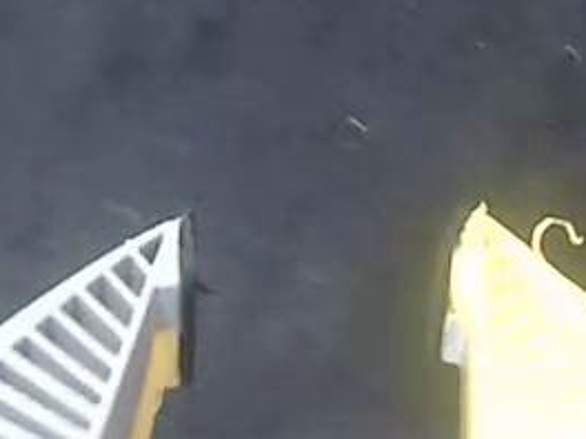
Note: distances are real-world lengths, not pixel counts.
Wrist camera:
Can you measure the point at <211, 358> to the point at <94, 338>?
6.2 cm
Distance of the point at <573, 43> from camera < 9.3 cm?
no
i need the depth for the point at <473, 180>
15.2 cm
